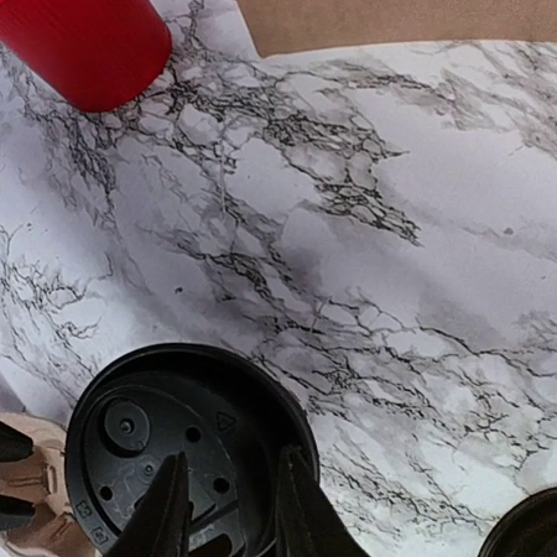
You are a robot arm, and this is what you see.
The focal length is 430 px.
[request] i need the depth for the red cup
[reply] Estimated at 9.2 inches.
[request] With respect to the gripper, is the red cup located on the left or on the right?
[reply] Left, that's it.
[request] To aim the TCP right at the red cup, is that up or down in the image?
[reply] Should be up.
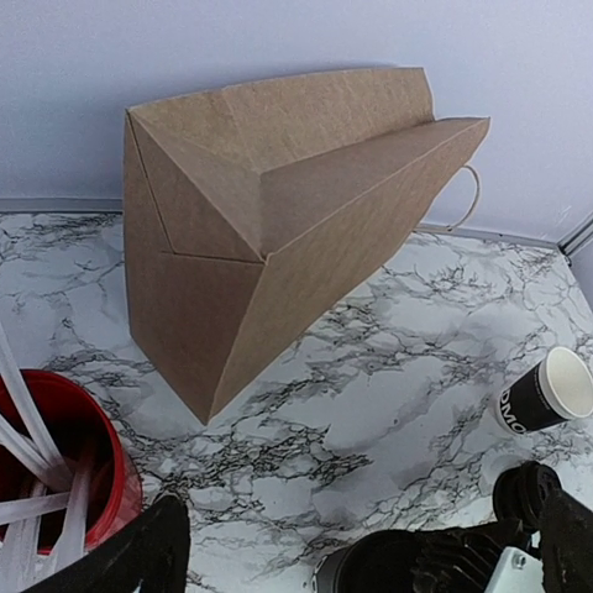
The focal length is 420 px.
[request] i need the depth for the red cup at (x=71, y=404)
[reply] Estimated at 8.8 inches.
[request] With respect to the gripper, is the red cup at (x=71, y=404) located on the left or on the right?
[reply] Left, that's it.
